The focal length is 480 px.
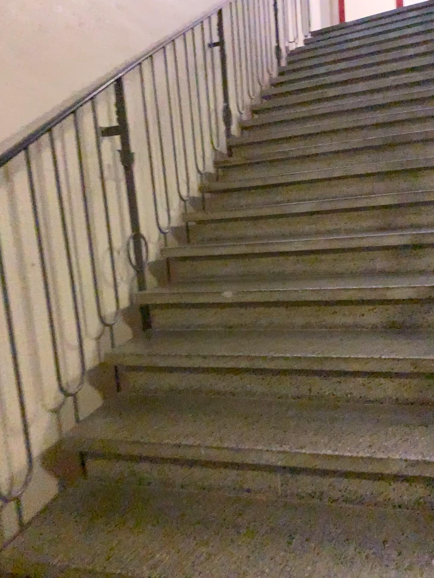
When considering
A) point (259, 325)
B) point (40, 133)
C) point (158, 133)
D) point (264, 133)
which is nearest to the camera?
point (40, 133)

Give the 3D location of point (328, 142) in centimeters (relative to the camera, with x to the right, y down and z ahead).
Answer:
(70, -88, 301)

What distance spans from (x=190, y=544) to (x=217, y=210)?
72.4 inches

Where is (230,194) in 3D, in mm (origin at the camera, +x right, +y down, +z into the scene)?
(86, -521, 2830)

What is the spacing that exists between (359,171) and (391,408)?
152 cm

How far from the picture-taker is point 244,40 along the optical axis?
3961 mm

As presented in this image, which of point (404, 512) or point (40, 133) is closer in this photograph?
point (404, 512)

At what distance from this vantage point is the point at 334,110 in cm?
342

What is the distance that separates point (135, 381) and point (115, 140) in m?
1.10

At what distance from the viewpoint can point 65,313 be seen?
5.87ft

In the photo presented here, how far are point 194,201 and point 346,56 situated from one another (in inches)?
103

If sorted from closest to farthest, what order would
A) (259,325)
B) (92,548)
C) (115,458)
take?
(92,548), (115,458), (259,325)

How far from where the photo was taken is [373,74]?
3.83 m

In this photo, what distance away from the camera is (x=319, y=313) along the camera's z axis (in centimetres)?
185

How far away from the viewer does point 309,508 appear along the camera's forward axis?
127cm

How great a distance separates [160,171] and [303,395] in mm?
1494

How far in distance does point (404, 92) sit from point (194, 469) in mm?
3027

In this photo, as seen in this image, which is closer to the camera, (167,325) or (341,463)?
(341,463)

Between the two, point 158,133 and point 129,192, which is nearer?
point 129,192

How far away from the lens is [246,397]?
163 cm

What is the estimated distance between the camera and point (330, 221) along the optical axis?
88.3 inches

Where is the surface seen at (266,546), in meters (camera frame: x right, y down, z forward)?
(0.12, 0.62, 1.14)

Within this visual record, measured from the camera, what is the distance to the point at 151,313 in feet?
6.82
